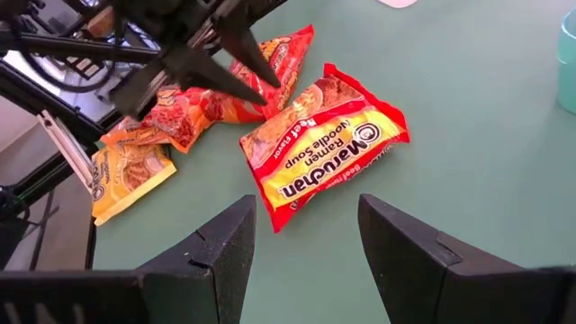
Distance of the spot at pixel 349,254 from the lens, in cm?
~22.1 cm

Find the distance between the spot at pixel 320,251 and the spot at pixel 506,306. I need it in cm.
~19.4 cm

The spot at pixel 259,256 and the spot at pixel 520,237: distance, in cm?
~18.8 cm

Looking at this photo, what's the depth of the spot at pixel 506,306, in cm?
~4.5 cm

